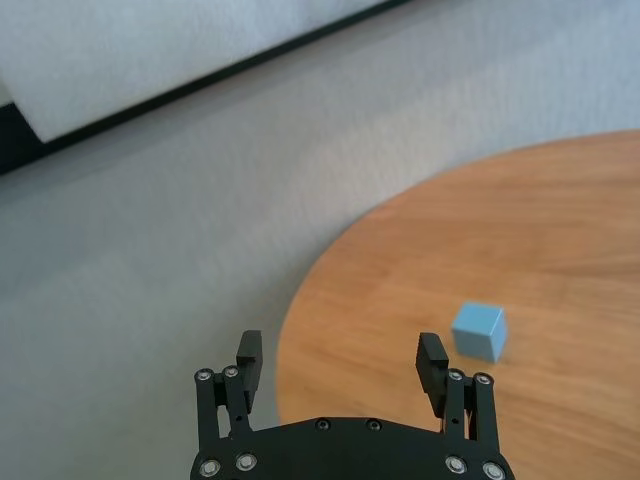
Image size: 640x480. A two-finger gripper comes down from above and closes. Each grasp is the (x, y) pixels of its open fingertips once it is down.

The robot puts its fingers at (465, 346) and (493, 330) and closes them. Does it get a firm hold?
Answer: No

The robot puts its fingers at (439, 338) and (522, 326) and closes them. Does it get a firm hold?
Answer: Yes

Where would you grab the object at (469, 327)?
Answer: [[449, 332], [517, 347]]

